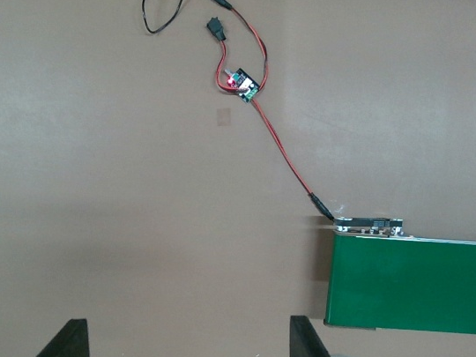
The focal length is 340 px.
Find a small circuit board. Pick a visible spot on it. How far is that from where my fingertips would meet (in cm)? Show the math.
Where the fingertips would meet: at (191, 325), depth ≈ 16.4 cm
Small circuit board: at (240, 81), depth ≈ 57.0 cm
Forward = object depth − fingertip depth = 57.0 − 16.4 = 40.6 cm
Right of the fingertips ≈ 5.6 cm
Down from the fingertips ≈ -25.3 cm
Distance = √(forward² + right² + down²) = √(40.6² + 5.6² + (-25.3)²) = 48.2 cm
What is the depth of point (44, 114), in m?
0.588
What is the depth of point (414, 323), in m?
0.544
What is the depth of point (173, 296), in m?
0.621
